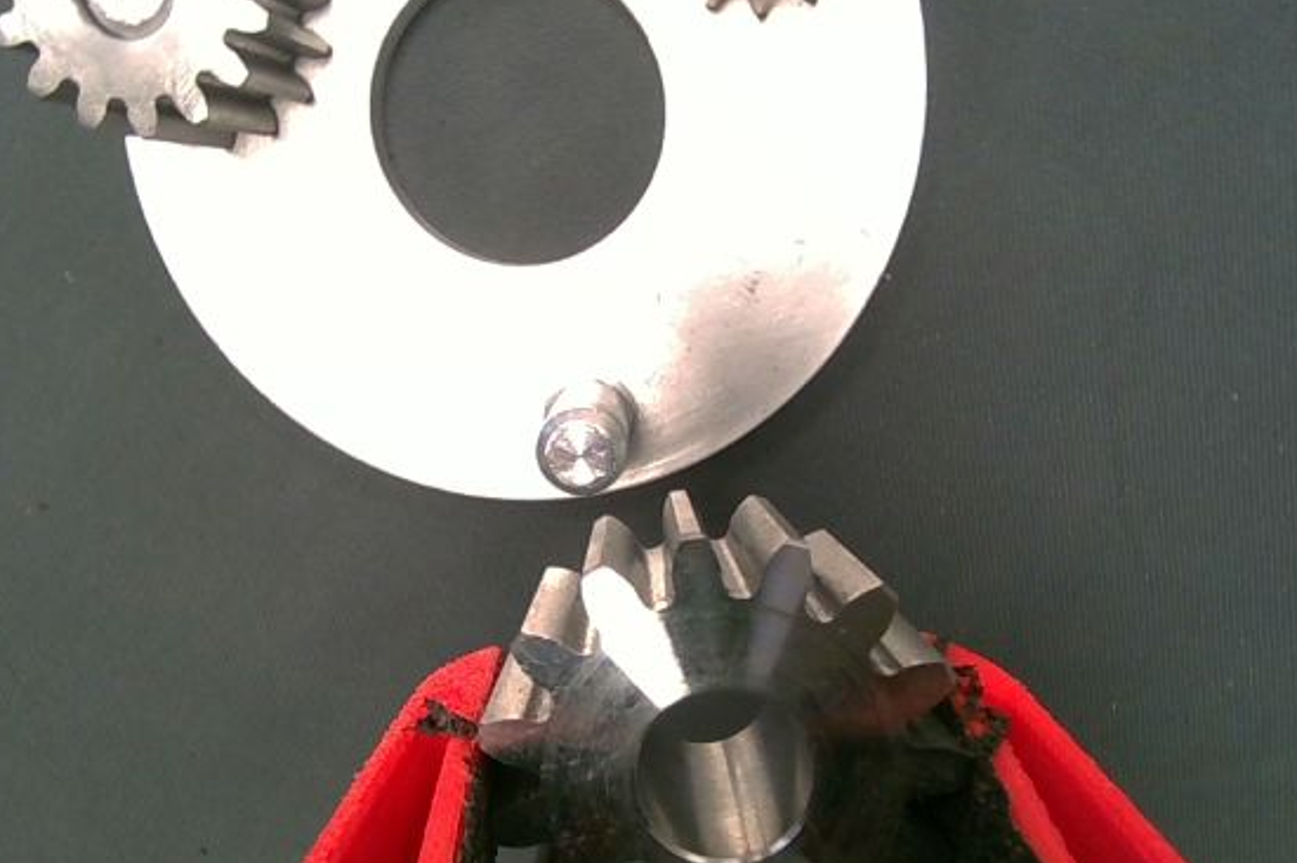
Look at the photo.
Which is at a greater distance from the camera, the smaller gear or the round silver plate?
round silver plate
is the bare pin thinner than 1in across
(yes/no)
Yes
